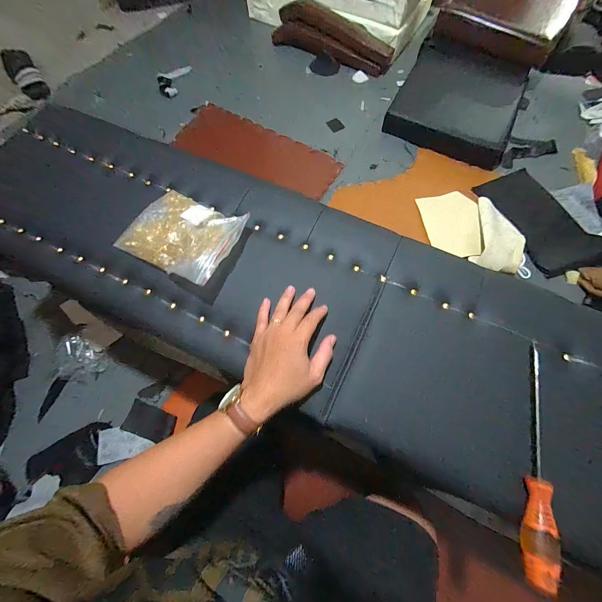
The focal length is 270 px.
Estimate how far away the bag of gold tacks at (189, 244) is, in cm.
43.9
